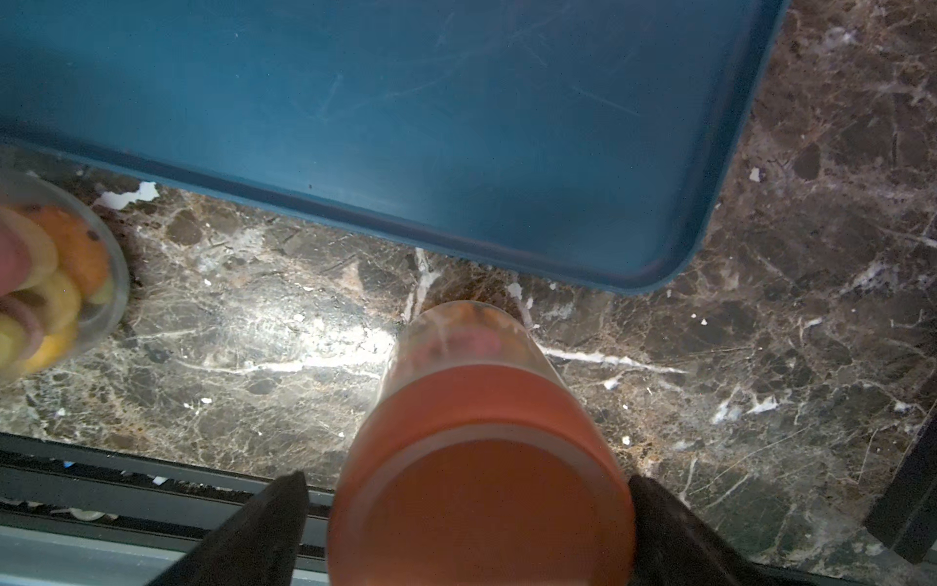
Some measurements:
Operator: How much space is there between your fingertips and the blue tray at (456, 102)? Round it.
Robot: roughly 15cm
